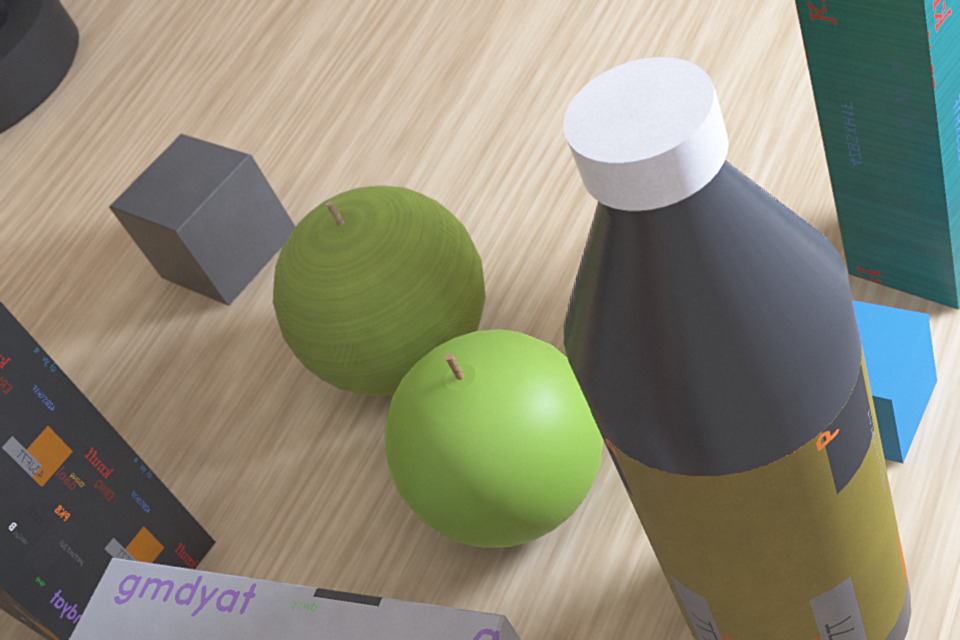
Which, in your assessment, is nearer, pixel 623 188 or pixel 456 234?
pixel 623 188

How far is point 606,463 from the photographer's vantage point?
1.483ft

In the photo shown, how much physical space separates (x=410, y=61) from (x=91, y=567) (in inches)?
12.13

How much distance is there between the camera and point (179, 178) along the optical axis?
1.846ft

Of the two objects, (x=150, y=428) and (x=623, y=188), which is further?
(x=150, y=428)

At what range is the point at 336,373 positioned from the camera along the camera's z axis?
471mm

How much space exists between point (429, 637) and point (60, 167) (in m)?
0.441

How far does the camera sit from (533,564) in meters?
0.435

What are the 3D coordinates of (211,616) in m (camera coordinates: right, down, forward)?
(-0.073, 0.081, 0.362)

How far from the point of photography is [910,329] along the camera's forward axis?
40.5 cm

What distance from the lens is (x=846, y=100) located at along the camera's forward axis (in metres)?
0.403

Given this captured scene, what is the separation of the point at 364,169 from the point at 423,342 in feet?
0.537

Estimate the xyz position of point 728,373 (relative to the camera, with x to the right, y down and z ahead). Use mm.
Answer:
(51, 11, 273)

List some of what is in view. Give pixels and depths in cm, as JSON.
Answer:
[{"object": "bottle", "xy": [727, 374], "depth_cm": 27.3}]

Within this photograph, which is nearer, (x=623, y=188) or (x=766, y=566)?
(x=623, y=188)

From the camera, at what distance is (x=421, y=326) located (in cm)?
46.0

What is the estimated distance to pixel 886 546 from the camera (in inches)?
13.49

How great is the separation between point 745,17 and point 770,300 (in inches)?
13.50
